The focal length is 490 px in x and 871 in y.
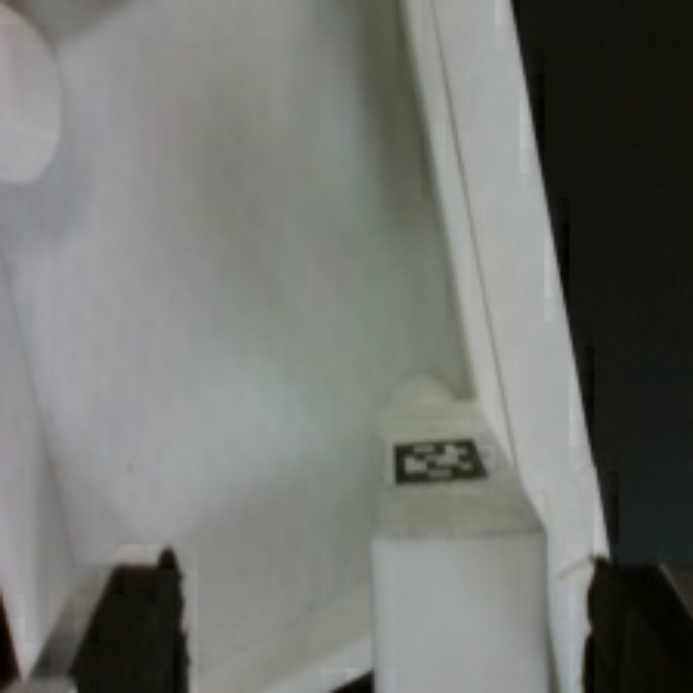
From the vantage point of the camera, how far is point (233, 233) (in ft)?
0.569

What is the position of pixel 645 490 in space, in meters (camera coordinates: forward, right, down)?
(0.172, 0.103, 0.029)

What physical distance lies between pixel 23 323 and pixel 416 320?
0.473 feet

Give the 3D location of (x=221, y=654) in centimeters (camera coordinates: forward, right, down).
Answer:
(18.5, -4.9, 6.7)

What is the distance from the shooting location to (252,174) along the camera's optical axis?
0.562 ft

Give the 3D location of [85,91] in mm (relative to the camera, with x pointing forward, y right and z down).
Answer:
(173, -94, -50)

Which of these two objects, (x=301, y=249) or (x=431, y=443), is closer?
(x=431, y=443)

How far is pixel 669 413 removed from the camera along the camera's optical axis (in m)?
0.170

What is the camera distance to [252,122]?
170mm

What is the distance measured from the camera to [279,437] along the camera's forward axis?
0.582ft

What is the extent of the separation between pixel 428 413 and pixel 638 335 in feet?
0.261

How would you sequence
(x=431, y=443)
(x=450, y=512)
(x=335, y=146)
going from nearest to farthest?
(x=450, y=512), (x=431, y=443), (x=335, y=146)

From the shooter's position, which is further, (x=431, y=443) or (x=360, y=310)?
(x=360, y=310)

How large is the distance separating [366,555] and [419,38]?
0.101m

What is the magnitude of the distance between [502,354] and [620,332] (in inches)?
2.11

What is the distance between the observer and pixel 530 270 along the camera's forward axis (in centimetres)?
14.2

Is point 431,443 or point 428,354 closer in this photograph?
point 431,443

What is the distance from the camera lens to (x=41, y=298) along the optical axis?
0.590 feet

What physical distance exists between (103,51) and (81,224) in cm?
3.5

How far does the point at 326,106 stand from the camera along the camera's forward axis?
0.168 m

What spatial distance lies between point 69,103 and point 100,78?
13 millimetres

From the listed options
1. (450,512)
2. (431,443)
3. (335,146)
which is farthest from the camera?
(335,146)

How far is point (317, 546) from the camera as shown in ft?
0.589
